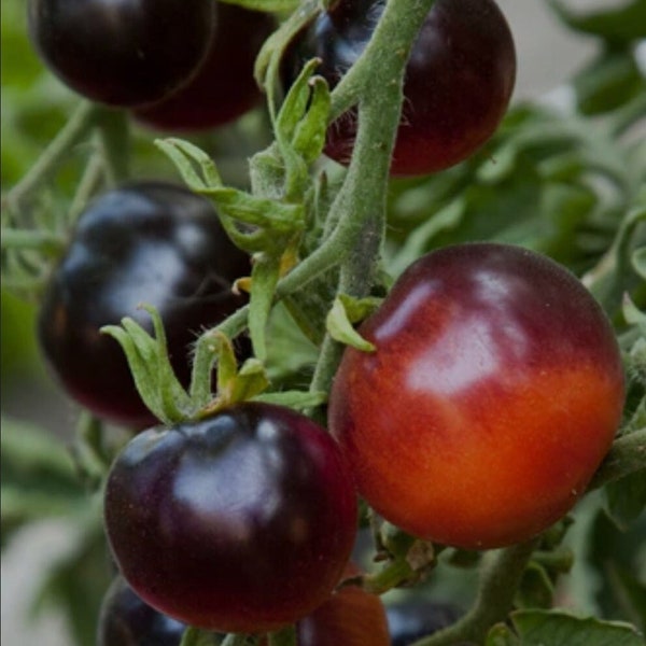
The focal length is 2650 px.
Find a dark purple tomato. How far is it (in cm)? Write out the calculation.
Location: (479, 396)
Endpoints: (412, 534), (546, 258)
Size in pixels = √((546 - 412)² + (534 - 258)²) = 307 px
Physical size ≈ 5.0 cm
Depth = focal length × physical size / size in pixels = 2650 × 5.0 / 307 = 43.2 cm
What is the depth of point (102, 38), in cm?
52.0
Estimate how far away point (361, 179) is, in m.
0.44
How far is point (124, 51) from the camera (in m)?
0.52
